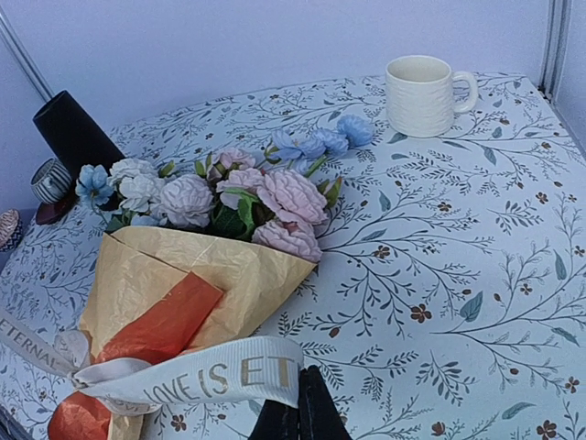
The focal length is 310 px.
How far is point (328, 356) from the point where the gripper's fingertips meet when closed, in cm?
17.7

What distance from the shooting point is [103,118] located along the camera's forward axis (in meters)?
0.725

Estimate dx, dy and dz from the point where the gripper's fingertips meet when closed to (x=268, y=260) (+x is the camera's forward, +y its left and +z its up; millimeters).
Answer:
(164, 23, 17)

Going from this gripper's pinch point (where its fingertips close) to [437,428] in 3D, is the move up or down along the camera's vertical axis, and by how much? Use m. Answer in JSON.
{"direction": "down", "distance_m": 0.113}

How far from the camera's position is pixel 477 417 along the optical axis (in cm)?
18.3

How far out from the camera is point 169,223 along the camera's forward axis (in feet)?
1.075

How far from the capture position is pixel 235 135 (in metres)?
0.516

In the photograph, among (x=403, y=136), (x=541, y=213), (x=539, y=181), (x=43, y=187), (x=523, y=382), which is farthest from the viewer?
(x=43, y=187)

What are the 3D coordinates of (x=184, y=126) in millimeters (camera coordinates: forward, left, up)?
(601, 228, 191)

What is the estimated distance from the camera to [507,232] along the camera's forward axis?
0.900 ft

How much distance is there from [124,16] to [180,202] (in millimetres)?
503

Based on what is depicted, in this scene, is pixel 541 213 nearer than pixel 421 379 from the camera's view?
No

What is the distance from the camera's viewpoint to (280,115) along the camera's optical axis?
51.9 cm

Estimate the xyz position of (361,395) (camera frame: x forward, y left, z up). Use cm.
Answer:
(22.5, -5.5, -14.6)

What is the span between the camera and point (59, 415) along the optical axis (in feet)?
0.604

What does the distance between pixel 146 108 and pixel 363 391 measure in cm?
74.9

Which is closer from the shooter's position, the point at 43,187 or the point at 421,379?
the point at 421,379

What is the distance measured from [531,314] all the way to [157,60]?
0.757m

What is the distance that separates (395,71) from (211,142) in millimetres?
327

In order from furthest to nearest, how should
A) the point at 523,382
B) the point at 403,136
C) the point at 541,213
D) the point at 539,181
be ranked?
the point at 403,136 → the point at 539,181 → the point at 541,213 → the point at 523,382

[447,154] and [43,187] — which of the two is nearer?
[447,154]

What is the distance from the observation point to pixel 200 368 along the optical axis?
8.2cm

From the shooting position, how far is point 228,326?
0.241m

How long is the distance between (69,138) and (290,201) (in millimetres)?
364

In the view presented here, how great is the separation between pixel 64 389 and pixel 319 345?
1.113 ft

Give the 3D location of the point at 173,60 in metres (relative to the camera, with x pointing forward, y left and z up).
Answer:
(0.572, 0.257, 0.333)

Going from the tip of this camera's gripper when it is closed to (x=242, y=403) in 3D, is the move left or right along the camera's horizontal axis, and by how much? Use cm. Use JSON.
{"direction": "left", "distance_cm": 4.8}
